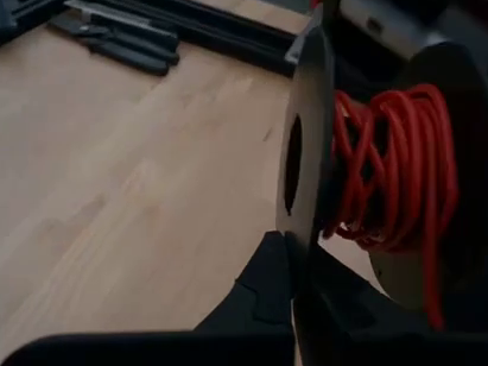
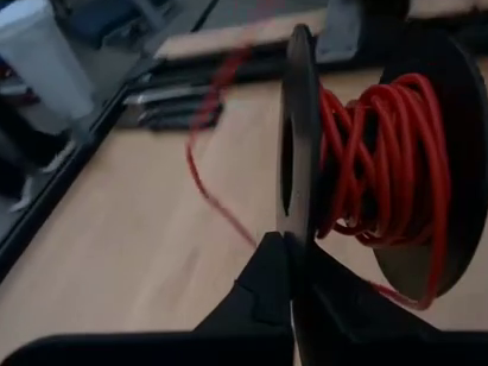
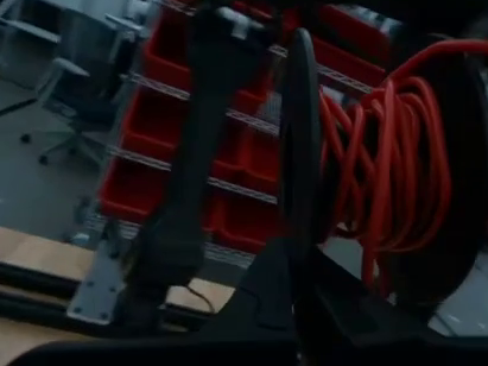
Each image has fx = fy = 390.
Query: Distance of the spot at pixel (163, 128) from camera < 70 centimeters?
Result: No
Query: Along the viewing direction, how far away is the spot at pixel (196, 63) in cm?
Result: 42.0
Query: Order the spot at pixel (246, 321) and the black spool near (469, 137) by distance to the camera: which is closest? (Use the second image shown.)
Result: spot at pixel (246, 321)
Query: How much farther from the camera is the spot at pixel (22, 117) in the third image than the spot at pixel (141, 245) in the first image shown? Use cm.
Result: 304.2
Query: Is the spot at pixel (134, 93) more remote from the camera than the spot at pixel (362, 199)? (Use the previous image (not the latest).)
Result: Yes
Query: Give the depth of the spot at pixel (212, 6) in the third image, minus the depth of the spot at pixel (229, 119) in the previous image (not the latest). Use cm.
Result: -7.0
